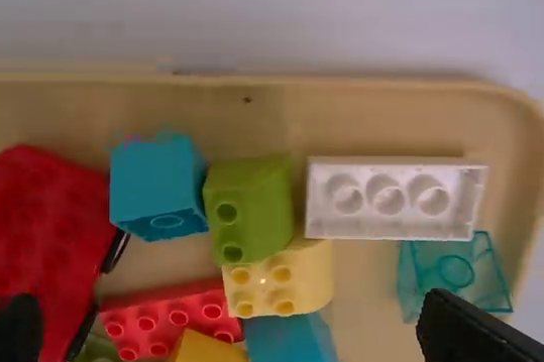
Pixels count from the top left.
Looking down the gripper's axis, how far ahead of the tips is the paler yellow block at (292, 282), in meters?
Approx. 0.052 m.
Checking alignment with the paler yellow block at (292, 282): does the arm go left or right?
The answer is right.
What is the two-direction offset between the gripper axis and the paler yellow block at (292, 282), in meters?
Shift 0.024 m right and 0.037 m down.
